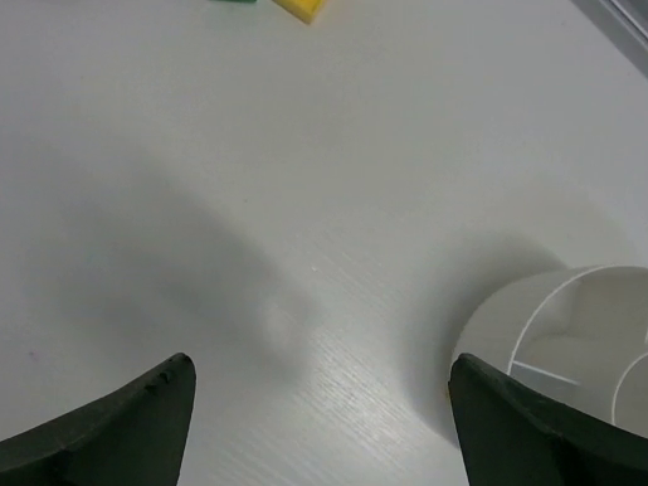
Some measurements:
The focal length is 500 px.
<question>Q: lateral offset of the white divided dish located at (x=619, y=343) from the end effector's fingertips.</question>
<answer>Maybe 16.0 centimeters to the right.</answer>
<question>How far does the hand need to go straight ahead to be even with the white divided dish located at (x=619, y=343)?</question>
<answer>Around 7.2 centimeters to go.</answer>
